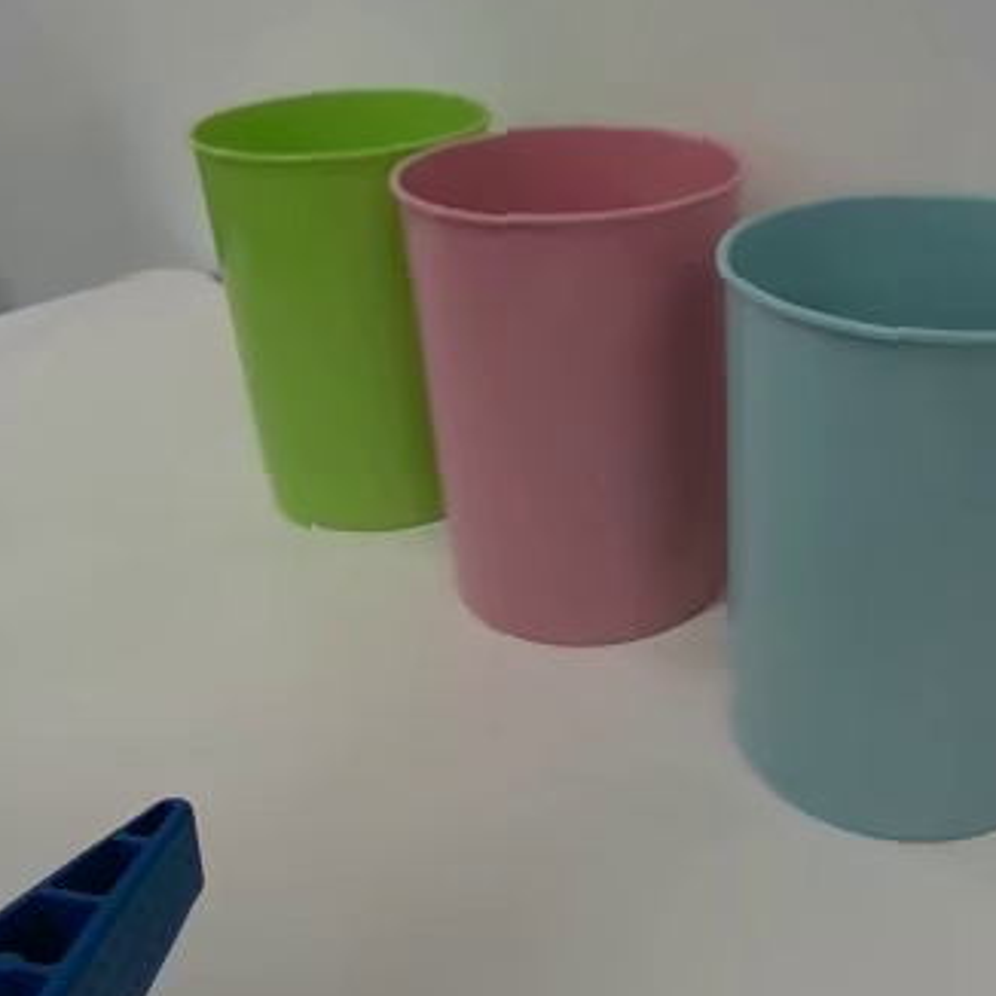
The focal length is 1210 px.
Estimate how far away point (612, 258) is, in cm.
50.3
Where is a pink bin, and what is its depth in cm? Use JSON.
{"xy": [582, 395], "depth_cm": 53.6}
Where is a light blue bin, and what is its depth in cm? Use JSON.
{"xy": [933, 533], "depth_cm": 41.2}
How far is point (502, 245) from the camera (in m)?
0.501
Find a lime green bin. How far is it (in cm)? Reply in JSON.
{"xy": [337, 307], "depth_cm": 63.0}
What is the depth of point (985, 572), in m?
0.420
